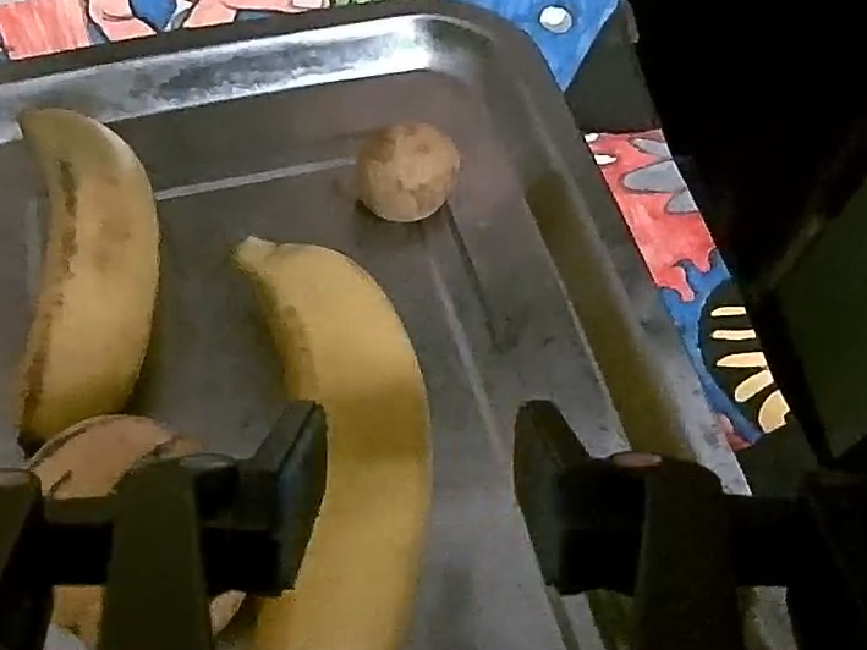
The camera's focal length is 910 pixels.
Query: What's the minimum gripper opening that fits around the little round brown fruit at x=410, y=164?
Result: 1.1 in
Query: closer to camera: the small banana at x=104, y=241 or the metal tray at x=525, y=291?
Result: the small banana
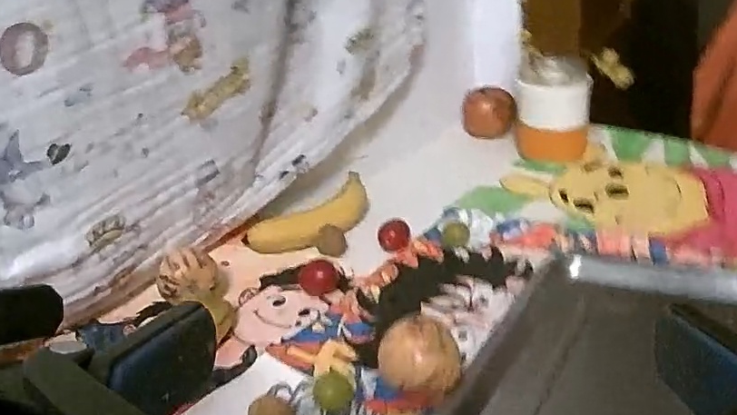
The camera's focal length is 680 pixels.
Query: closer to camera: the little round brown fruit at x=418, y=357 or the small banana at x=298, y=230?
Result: the little round brown fruit
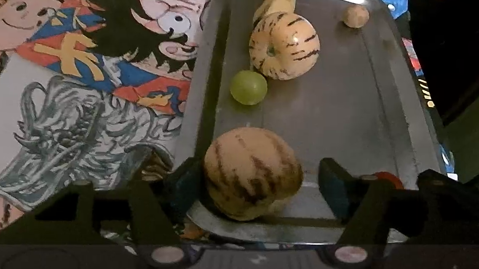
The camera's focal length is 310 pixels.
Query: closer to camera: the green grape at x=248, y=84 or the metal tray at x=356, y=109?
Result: the green grape
